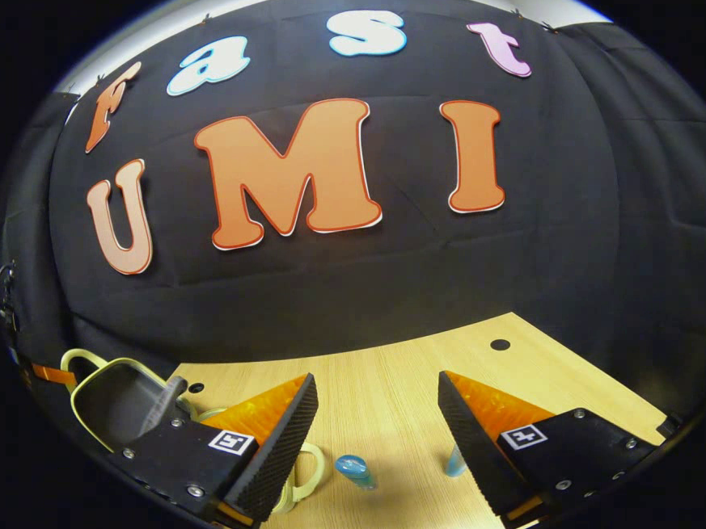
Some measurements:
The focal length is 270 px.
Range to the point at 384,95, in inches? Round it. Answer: 16 in.
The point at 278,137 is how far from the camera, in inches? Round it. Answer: 17 in.
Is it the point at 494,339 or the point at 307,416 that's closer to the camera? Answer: The point at 307,416.
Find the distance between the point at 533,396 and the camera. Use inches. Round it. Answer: 14 in.
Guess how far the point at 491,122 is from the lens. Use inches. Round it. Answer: 18 in.
